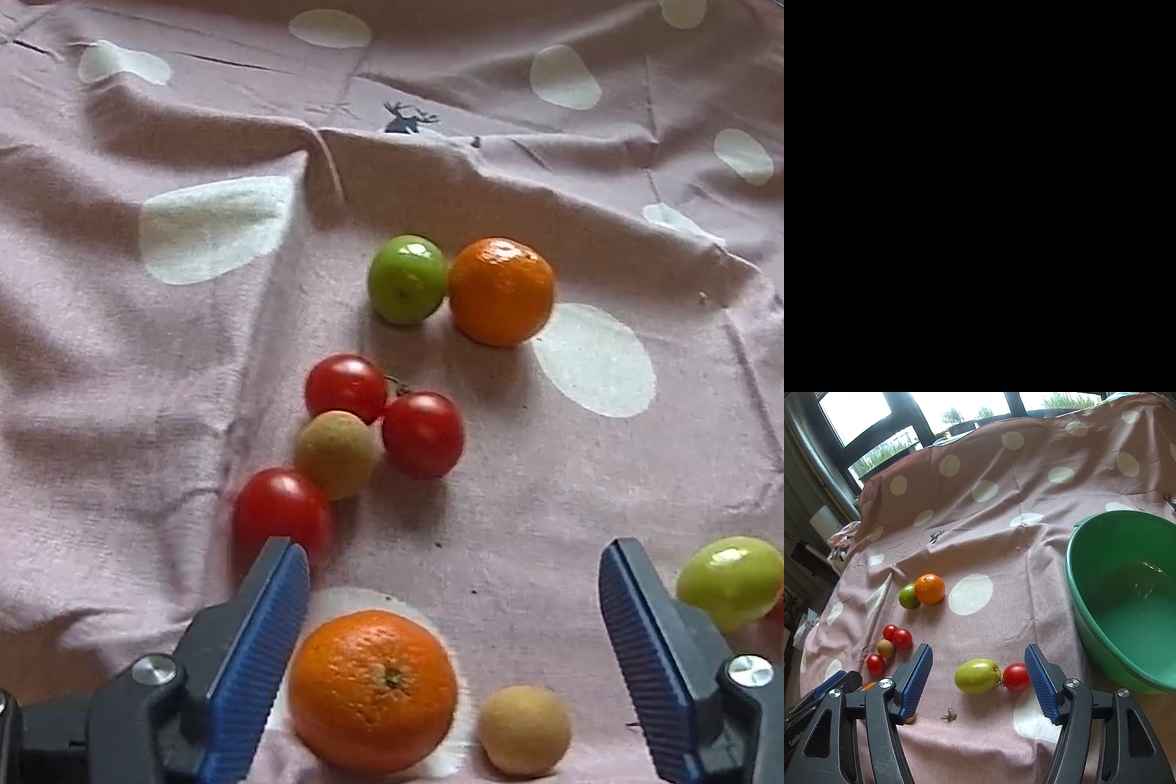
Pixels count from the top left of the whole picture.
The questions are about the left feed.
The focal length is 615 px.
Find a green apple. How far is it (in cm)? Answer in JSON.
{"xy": [405, 278], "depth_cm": 23.7}
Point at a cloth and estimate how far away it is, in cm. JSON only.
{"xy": [10, 303], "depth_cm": 17.7}
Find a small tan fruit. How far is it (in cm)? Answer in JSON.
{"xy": [523, 730], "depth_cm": 14.7}
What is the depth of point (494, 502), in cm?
21.8
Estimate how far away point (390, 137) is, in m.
0.289
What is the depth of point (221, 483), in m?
0.155
